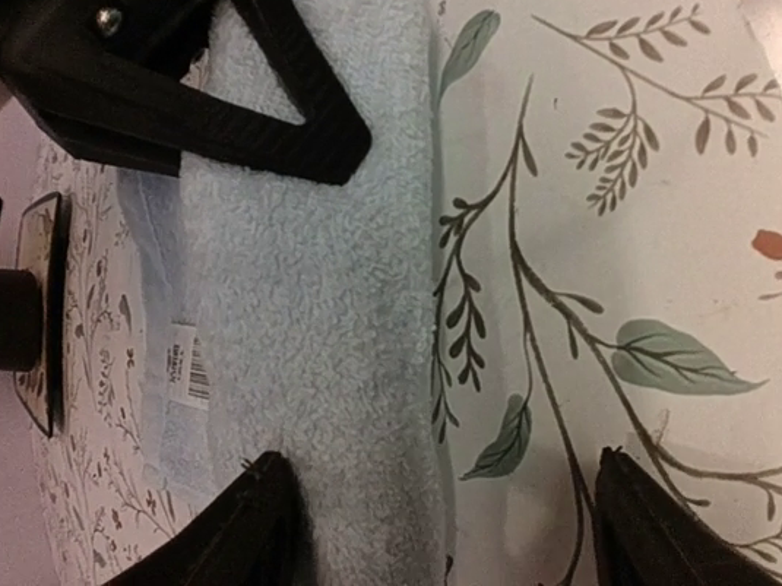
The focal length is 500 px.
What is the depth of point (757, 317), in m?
0.087
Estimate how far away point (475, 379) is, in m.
0.121
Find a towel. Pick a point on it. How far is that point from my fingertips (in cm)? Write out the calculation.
Where the fingertips would meet: at (444, 479), depth ≈ 9.4 cm
Towel: at (312, 275), depth ≈ 10.4 cm
Forward = object depth - fingertip depth = 10.4 - 9.4 = 1.0 cm
Right of the fingertips ≈ -2.9 cm
Down from the fingertips ≈ -4.2 cm
Distance = √(forward² + right² + down²) = √(1.0² + (-2.9)² + (-4.2)²) = 5.2 cm
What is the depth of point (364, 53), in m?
0.120
